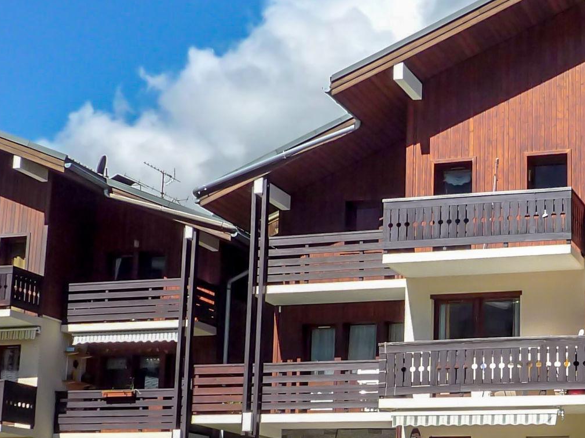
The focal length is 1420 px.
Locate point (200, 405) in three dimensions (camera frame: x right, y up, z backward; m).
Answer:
(-2.15, -4.36, -33.04)

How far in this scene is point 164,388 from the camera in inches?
1380

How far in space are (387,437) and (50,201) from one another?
35.5 ft

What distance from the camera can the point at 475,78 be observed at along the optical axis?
31.8 meters

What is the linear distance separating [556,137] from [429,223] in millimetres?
3420

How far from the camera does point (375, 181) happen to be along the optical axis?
3403 cm

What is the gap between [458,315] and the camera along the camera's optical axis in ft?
102

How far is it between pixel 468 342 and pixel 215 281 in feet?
29.9

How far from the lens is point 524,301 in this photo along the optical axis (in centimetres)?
3025

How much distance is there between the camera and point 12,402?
34.5 meters

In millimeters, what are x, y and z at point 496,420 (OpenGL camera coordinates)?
(4040, -4000, -28020)

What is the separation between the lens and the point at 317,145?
32.5 m

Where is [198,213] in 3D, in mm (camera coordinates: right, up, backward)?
(-2374, 131, -35791)

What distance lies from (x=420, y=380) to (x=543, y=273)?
3.63 metres

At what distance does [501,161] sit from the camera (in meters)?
31.0

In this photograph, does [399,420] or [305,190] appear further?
[305,190]

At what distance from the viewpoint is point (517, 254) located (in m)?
29.0

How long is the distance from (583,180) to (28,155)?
13.9 m

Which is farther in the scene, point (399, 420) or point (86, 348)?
point (86, 348)

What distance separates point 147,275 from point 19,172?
4256 mm

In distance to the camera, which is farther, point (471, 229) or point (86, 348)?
point (86, 348)
